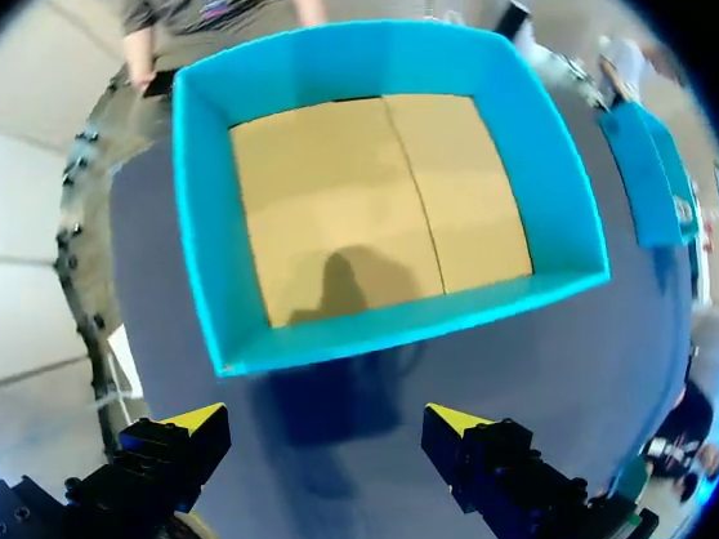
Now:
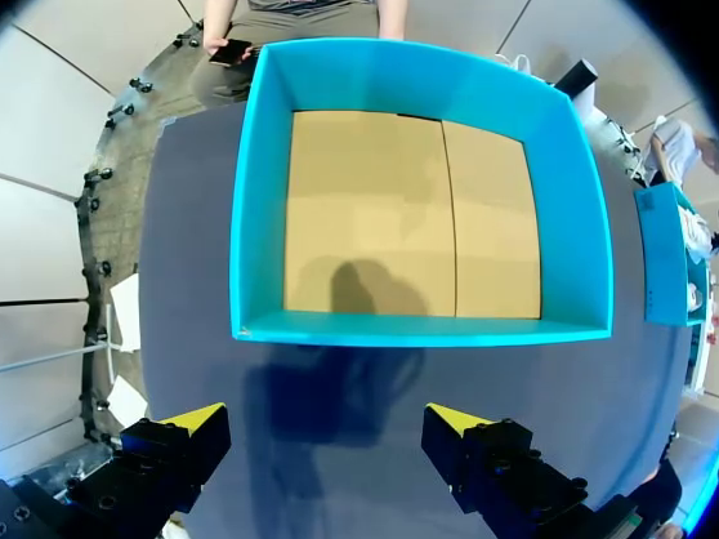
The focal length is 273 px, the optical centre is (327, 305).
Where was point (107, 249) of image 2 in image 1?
[95, 303]
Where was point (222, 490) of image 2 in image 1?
[259, 512]
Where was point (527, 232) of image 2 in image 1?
[498, 187]
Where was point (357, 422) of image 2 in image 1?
[371, 418]
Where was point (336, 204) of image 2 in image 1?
[296, 208]
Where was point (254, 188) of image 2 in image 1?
[203, 220]
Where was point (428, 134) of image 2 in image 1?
[371, 113]
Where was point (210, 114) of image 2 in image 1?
[157, 147]
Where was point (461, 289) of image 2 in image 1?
[444, 262]
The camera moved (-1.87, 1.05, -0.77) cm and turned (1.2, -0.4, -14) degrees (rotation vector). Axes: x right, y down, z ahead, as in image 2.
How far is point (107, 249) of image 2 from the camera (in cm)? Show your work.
Match in image 1: (95, 303)
Lens distortion: too large to triangulate
Depth by eye ≈ 117.4 cm
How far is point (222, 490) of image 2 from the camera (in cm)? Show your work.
Match in image 1: (259, 512)
Lens distortion: too large to triangulate
Depth by eye ≈ 35.3 cm
